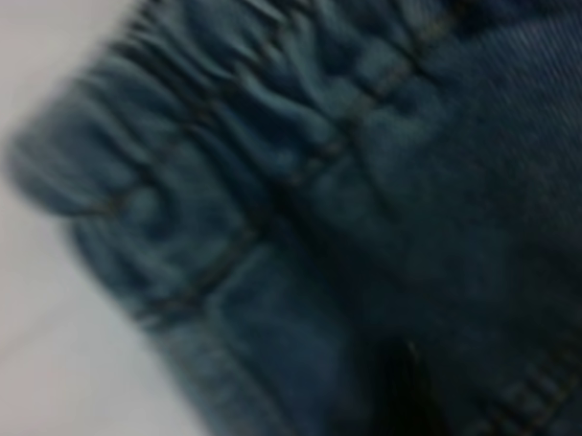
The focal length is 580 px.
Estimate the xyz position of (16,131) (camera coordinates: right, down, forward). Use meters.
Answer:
(-0.082, -0.026, 0.176)

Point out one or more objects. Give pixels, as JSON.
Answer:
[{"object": "gathered waistband", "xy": [274, 111]}]

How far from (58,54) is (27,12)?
0.01 metres

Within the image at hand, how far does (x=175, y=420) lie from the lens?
17.7 centimetres

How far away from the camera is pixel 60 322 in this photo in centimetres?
17.8

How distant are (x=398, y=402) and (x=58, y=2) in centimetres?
14.6

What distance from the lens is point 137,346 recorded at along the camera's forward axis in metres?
0.18

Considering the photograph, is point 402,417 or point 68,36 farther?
point 68,36

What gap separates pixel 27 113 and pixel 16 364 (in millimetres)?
77

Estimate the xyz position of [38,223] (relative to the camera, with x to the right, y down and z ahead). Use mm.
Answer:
(-76, 2, 177)

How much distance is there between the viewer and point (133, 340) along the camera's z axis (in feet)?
0.58

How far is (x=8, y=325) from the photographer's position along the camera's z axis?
0.18 metres

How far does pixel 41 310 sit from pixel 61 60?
0.07 meters

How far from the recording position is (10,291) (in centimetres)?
17.9

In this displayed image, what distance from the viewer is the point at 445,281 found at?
6.54 inches

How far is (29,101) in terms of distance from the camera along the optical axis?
17.5cm
